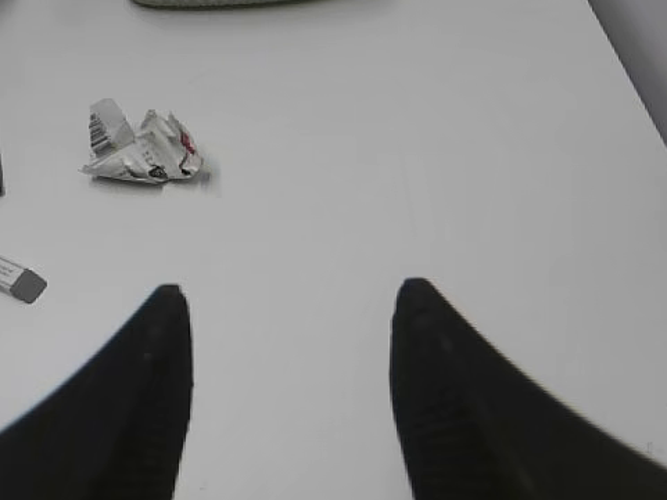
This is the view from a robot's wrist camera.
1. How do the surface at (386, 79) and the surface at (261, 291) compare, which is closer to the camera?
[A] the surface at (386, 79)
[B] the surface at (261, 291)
B
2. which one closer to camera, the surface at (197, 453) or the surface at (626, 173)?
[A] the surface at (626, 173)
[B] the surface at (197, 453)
B
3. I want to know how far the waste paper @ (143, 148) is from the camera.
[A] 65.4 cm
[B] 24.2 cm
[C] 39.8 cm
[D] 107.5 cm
C
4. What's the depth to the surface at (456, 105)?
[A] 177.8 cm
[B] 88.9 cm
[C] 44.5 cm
C
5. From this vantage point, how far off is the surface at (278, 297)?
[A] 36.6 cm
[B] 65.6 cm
A
